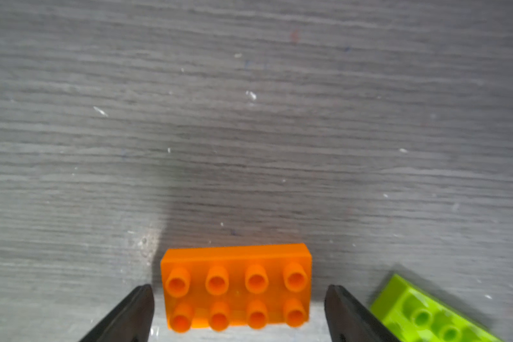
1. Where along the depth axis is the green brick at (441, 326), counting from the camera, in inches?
Roughly 3.7 inches
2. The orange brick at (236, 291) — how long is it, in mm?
Roughly 59 millimetres
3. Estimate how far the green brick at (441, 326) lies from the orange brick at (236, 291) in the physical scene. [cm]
Roughly 9.0 centimetres
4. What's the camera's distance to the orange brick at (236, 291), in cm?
Roughly 8.9 centimetres
